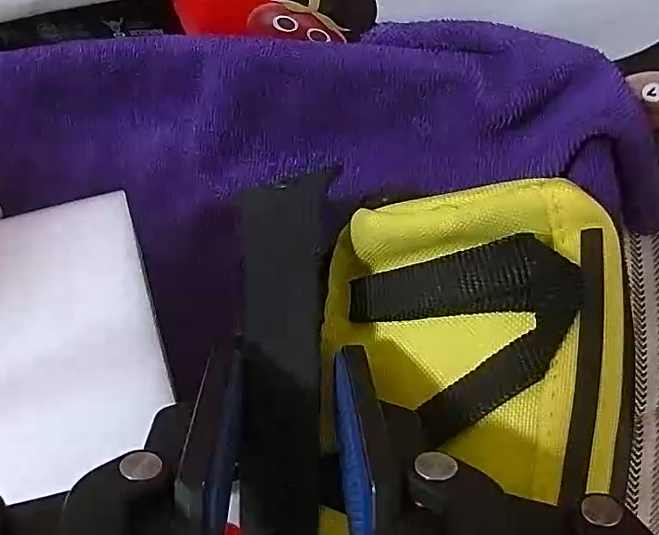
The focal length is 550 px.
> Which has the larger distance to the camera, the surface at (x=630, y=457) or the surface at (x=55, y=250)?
surface at (x=55, y=250)
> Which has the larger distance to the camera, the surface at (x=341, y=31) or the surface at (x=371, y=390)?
surface at (x=341, y=31)
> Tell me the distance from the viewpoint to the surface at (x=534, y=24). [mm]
134
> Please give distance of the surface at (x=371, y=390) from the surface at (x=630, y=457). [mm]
54
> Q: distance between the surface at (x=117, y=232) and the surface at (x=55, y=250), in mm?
17
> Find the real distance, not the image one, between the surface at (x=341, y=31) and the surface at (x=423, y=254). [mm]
76
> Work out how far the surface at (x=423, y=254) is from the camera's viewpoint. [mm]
119
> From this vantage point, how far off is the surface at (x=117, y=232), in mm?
125
